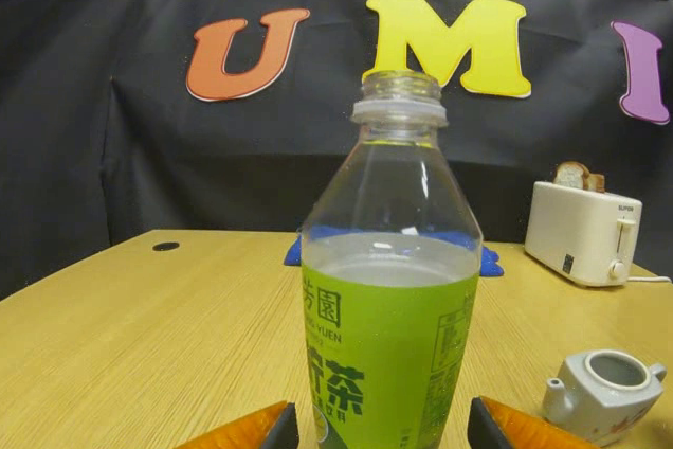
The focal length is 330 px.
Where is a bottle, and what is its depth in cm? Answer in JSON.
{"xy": [392, 236], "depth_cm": 9.0}
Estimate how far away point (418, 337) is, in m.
0.097
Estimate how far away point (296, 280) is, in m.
0.429
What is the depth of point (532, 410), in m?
0.193
